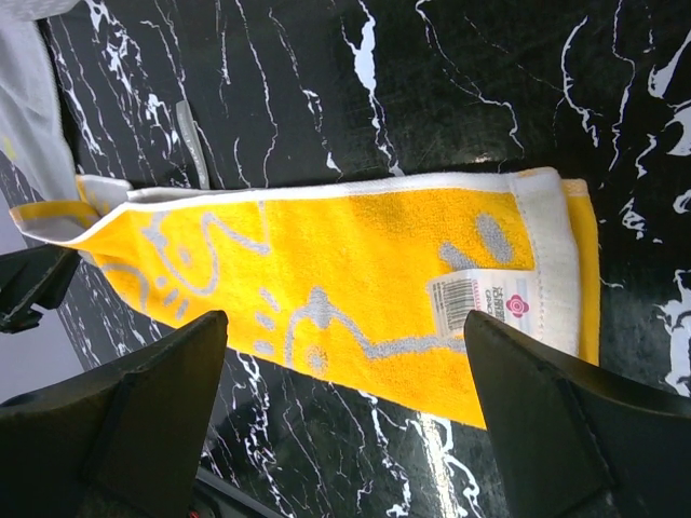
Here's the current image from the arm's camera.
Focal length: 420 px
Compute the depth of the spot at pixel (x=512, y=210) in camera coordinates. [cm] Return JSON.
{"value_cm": 16.0}

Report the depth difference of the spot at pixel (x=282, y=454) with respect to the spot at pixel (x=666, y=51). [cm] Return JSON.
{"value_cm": 24.6}

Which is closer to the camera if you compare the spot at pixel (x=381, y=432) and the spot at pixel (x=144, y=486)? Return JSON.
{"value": "spot at pixel (x=144, y=486)"}

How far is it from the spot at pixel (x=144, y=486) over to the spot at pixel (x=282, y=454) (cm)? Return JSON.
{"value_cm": 30.6}

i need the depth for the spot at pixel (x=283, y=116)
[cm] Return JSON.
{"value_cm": 22.7}

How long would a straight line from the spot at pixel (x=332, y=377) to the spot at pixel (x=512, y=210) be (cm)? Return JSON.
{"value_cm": 15.2}

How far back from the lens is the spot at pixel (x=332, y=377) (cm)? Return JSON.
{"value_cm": 25.9}

